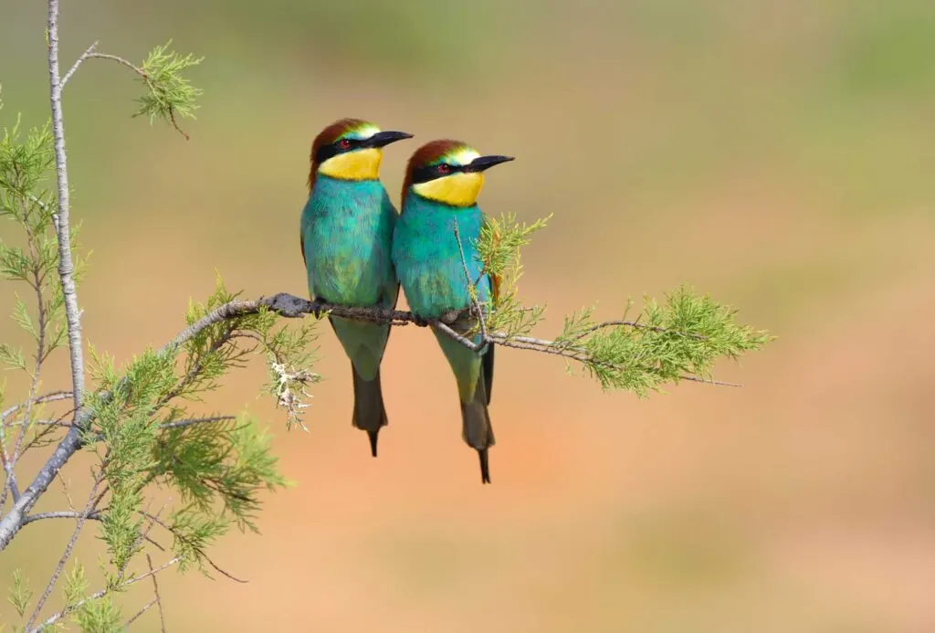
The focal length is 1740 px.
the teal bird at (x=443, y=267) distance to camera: 1269 millimeters
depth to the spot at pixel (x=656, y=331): 1046 millimeters
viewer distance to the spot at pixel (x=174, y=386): 1031 millimeters
